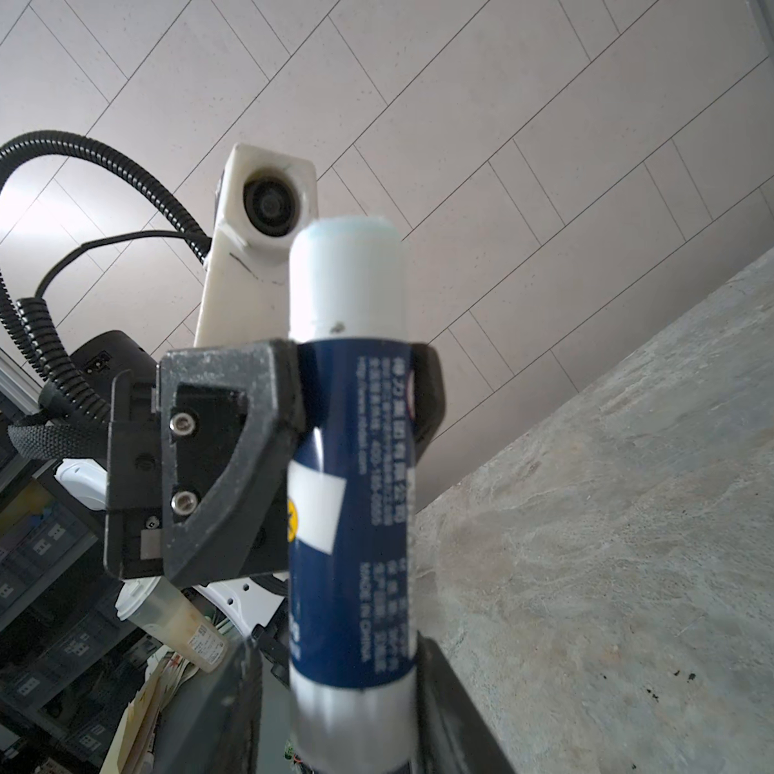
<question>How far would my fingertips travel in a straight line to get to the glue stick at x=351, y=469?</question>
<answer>0.046 m.</answer>
